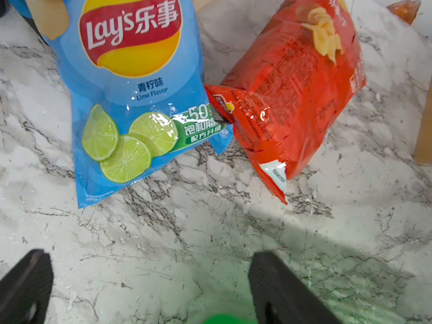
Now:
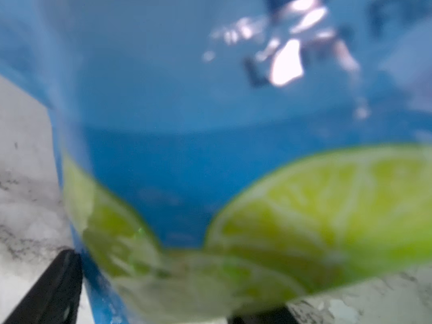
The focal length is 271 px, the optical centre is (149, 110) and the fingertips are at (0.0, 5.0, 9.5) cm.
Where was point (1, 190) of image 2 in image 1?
[48, 143]
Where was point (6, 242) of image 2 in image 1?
[46, 165]
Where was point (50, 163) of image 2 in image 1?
[70, 135]
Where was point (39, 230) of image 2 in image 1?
[61, 162]
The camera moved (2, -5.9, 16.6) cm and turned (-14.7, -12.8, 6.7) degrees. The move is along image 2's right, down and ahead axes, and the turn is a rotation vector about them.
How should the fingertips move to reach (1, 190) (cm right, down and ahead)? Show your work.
Match in image 1: (48, 143)
Lens distortion: small
With the camera's turn undone = (48, 143) rotated by (14.7, 12.8, -6.7) degrees = (113, 81)
Disparity in x = 113 - 1 = 112 px
Pixels from centre = 113 - 149 = -36 px
Depth = (focal length · move right - pixels from centre · move ahead) / disparity = (271 · 2 - (-36) · 16.6) / 112 = (542 - (-597.6)) / 112 = 1139.6 / 112 = 10.2 cm
Right of the camera ≈ -5.6 cm
Down from the camera ≈ 2.8 cm
From the fingertips = (right, down, depth) - fingertips = (-5.6, 2.8, 10.2) - (0.0, 5.0, 9.5) = (-5.6, -2.2, 0.7) cm
Is that point where the fingertips would close? no
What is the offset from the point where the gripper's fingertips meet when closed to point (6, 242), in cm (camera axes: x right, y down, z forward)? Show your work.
Match in image 1: (46, 165)
Lens distortion: small
With the camera's turn undone = (46, 165) rotated by (14.7, 12.8, -6.7) degrees = (115, 101)
Disparity in y = 101 - 242 = -141 px
Pixels from centre = 101 - 110 = -9 px
Depth = (focal length · move down - pixels from centre · move ahead) / disparity = (271 · (-5.9) - (-9) · 16.6) / (-141) = (-1598.9 - (-149.4)) / (-141) = -1449.5 / (-141) = 10.3 cm
Right of the camera ≈ -5.5 cm
Down from the camera ≈ 4.7 cm
From the fingertips = (right, down, depth) - fingertips = (-5.5, 4.7, 10.3) - (0.0, 5.0, 9.5) = (-5.5, -0.3, 0.8) cm
Is that point where the fingertips would close? no
